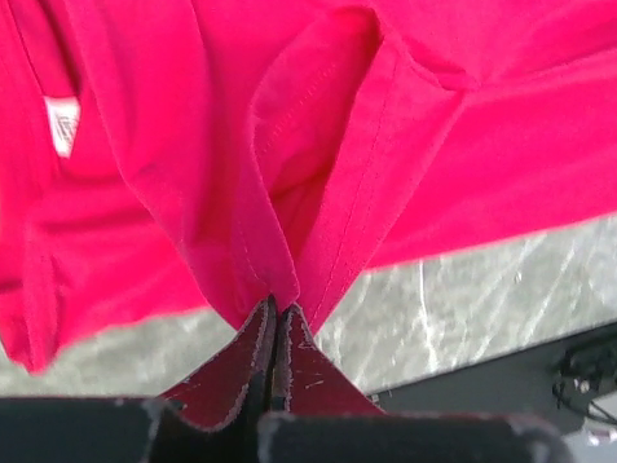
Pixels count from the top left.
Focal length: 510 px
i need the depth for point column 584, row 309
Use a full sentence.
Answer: The distance from the camera to point column 584, row 309 is 0.453 m.
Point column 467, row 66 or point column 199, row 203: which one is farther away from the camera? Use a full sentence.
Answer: Comparing point column 467, row 66 with point column 199, row 203, the object at greater depth is point column 467, row 66.
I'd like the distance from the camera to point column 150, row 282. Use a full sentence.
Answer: The estimated depth of point column 150, row 282 from the camera is 0.271 m.
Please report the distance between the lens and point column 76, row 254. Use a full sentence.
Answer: In this image, the depth of point column 76, row 254 is roughly 0.239 m.
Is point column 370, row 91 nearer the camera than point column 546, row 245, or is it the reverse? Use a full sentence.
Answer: Between point column 370, row 91 and point column 546, row 245, the one that comes first in depth is point column 370, row 91.
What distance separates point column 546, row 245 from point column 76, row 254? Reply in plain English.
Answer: Straight-line distance, point column 546, row 245 to point column 76, row 254: 0.341 m.
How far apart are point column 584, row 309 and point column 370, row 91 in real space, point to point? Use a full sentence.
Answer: The distance of point column 584, row 309 from point column 370, row 91 is about 0.315 m.
